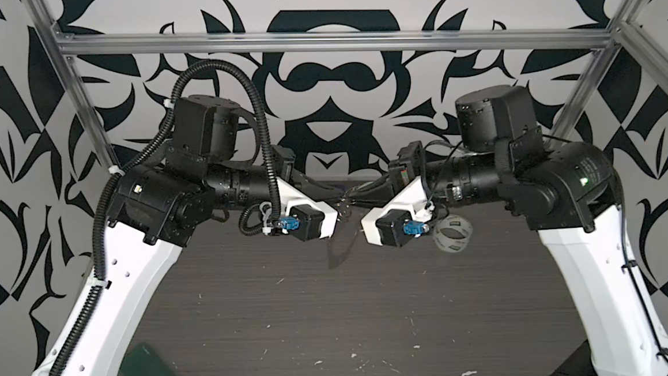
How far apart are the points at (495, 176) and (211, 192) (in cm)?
30.0
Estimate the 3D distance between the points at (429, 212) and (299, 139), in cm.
70.0
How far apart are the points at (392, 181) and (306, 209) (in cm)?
10.9
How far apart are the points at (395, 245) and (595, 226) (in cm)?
18.1
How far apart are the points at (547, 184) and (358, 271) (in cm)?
67.7
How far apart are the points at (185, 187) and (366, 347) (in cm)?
62.3
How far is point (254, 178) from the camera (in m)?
0.507
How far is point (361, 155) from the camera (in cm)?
121.5
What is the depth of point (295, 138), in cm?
116.6
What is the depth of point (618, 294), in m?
0.408
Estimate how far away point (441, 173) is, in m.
0.490
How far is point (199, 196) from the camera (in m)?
0.438
